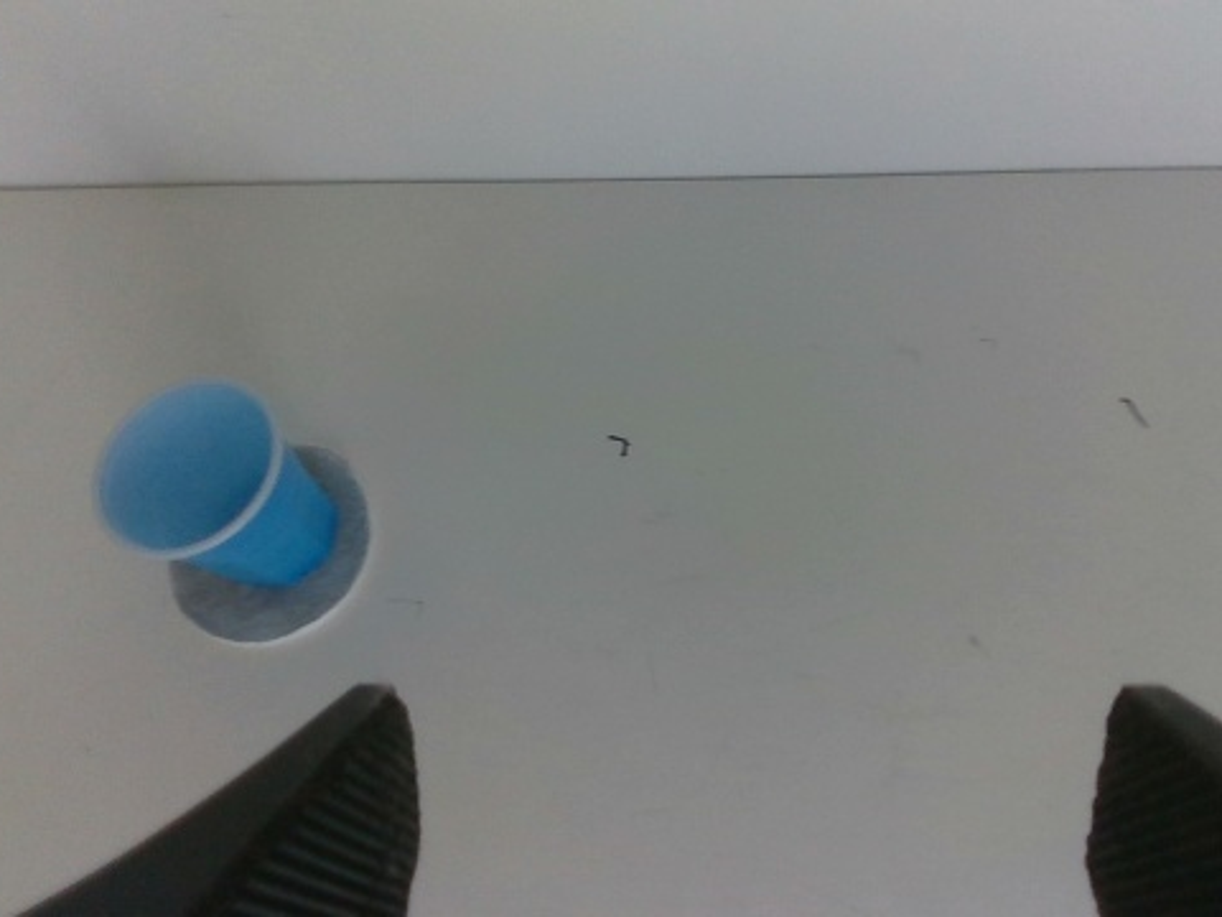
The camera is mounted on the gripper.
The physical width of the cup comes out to 60mm.
